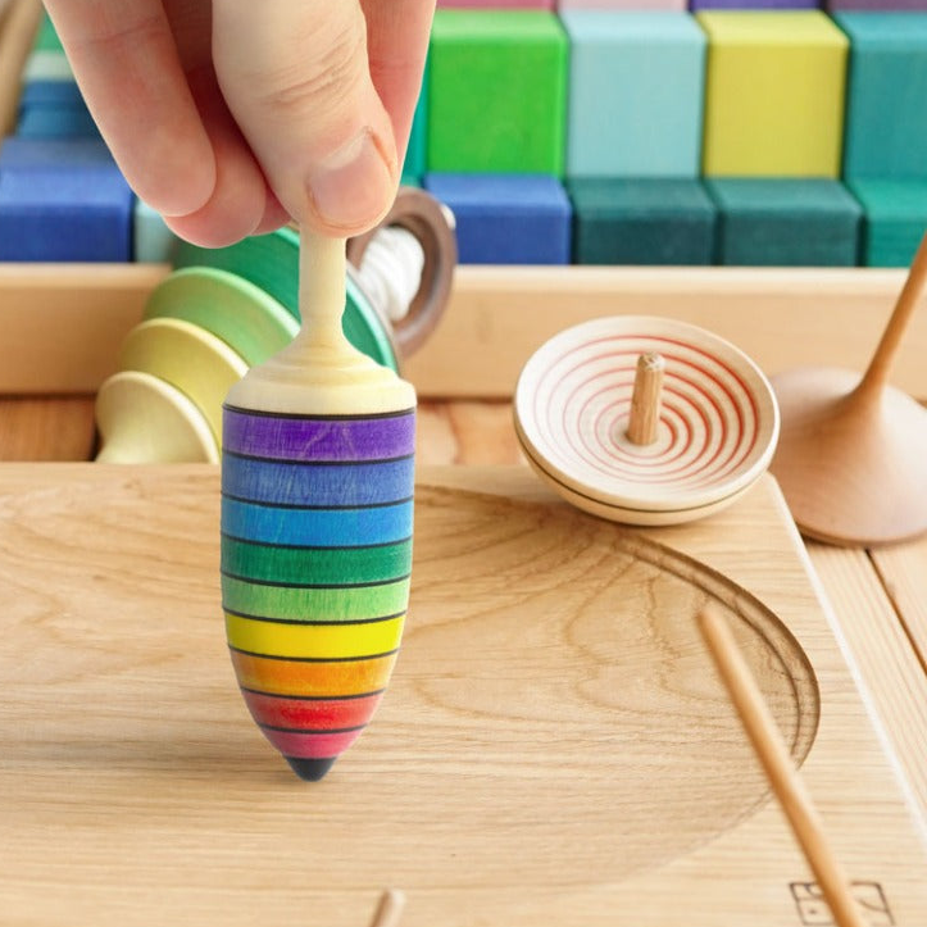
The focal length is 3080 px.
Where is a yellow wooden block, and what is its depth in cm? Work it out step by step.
Location: (773, 94)
Endpoints: (768, 12), (778, 177)
Size in pixels = √((778 - 768)² + (177 - 12)²) = 165 px
Real size ≈ 4.7 cm
Depth = focal length × real size / size in pixels = 3080 × 4.7 / 165 = 87.7 cm
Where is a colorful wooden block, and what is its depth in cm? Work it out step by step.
Location: (786, 221)
Endpoints: (718, 213), (859, 228)
Size in pixels = √((859 - 718)² + (228 - 213)²) = 142 px
Real size ≈ 4.0 cm
Depth = focal length × real size / size in pixels = 3080 × 4.0 / 142 = 86.8 cm
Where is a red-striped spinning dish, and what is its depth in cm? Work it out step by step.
Location: (686, 427)
Endpoints: (513, 403), (775, 436)
Size in pixels = √((775 - 513)² + (436 - 403)²) = 264 px
Real size ≈ 6.1 cm
Depth = focal length × real size / size in pixels = 3080 × 6.1 / 264 = 71.2 cm
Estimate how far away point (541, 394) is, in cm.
71.4
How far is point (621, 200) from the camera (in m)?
0.863
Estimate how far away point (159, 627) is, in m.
0.676
